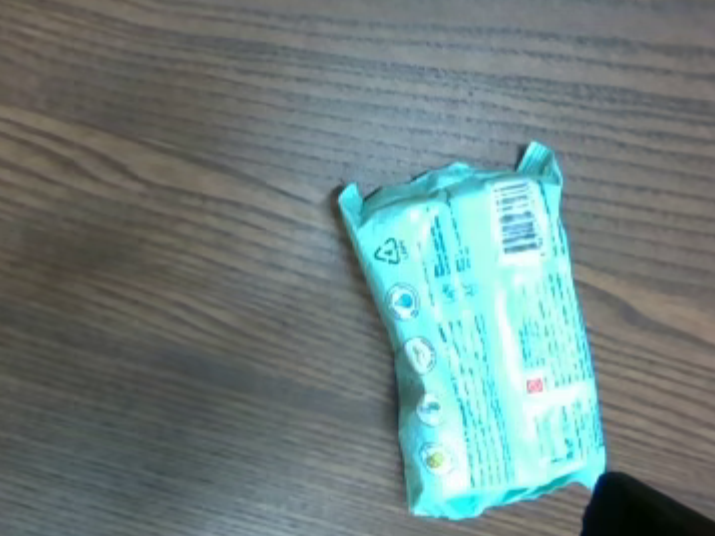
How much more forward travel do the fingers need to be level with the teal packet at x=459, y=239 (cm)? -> The gripper's remaining advance to be level with the teal packet at x=459, y=239 is 13.5cm.
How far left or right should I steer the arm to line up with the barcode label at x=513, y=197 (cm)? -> The horizontal offset in the image from the tool tip to the barcode label at x=513, y=197 is 8.5cm to the right.
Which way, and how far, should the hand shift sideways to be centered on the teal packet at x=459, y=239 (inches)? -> For the fingers to line up with the teal packet at x=459, y=239, the hand should shift 2.6in to the right.
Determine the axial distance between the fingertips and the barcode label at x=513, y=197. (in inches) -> Along the gripper's pointing direction, the barcode label at x=513, y=197 lies ahead of the fingertips by 5.6in.
